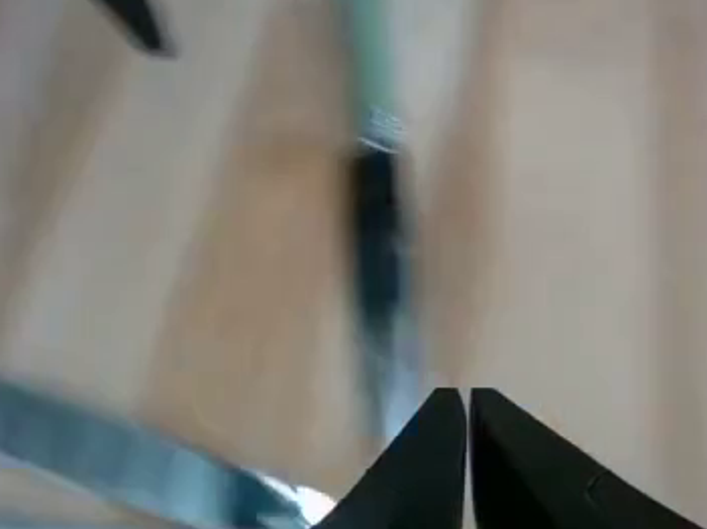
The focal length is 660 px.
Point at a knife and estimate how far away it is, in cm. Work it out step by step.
Location: (25, 427)
Edges: (29, 467), (55, 395)
Size in pixels = √((55 − 29)² + (467 − 395)²) = 77 px
True size ≈ 1.8 cm
Depth = focal length × true size / size in pixels = 660 × 1.8 / 77 = 15.4 cm
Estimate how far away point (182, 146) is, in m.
0.199
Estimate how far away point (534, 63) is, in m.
0.212
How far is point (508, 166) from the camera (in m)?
0.197
